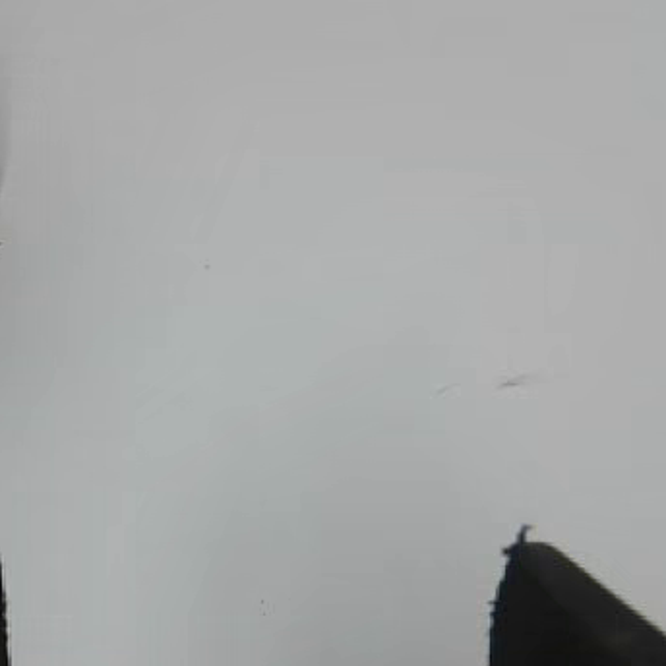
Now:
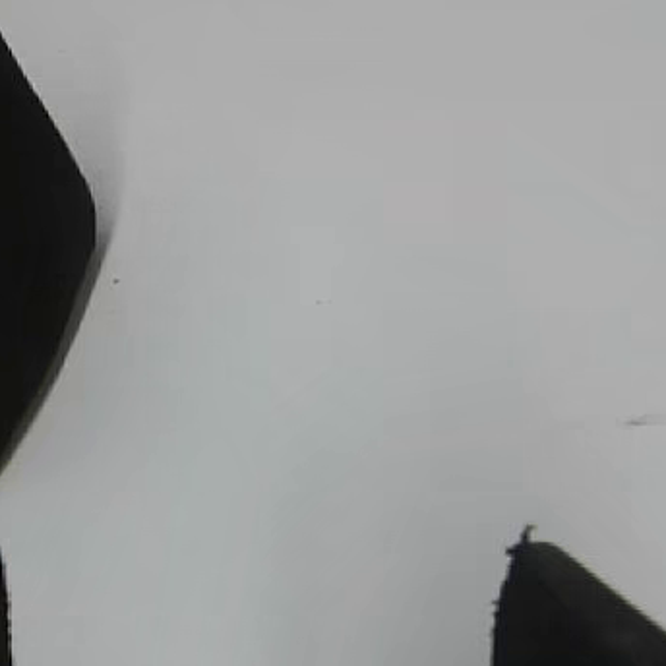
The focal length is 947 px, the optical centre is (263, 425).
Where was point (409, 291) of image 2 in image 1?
[296, 259]
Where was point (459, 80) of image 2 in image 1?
[346, 65]
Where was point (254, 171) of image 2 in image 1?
[143, 143]
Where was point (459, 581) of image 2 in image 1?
[343, 533]
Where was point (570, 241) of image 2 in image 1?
[451, 216]
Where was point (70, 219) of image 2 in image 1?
out of view
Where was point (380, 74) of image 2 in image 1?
[269, 57]
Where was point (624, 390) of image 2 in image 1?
[502, 353]
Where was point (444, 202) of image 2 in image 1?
[331, 177]
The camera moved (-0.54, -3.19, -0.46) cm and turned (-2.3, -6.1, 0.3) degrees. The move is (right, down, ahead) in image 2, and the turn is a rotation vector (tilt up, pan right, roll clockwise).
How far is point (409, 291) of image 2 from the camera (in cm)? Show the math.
In image 1: (296, 259)
Lens distortion: small
Without the rotation = (296, 259) rotated by (2.3, 6.1, -0.3) degrees = (397, 217)
Disparity in y = 217 − 291 = -74 px
Pixels from centre = 217 − 425 = -208 px
Depth = (focal length × move down − pixels from centre × move ahead) / disparity = (947 × (-3.19) − (-208) × (-0.46)) / (-74) = (-3020.93 − 95.68) / (-74) = -3116.61 / (-74) = 42.1 cm
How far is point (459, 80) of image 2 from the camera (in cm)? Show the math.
In image 1: (346, 65)
Lens distortion: small
Without the rotation = (346, 65) rotated by (2.3, 6.1, -0.3) degrees = (449, 14)
Disparity in y = 14 − 80 = -66 px
Pixels from centre = 14 − 425 = -411 px
Depth = (focal length × move down − pixels from centre × move ahead) / disparity = (947 × (-3.19) − (-411) × (-0.46)) / (-66) = (-3020.93 − 189.06) / (-66) = -3209.99 / (-66) = 48.6 cm
